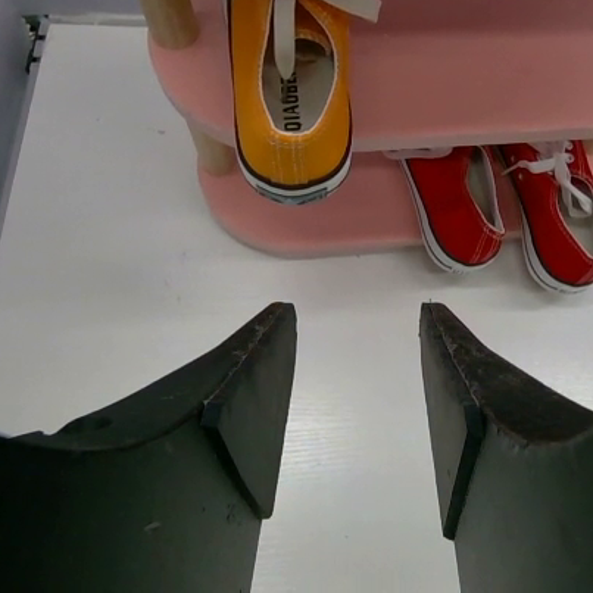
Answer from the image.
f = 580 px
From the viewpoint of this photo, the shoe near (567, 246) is 46.2 cm away.
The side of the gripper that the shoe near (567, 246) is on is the right.
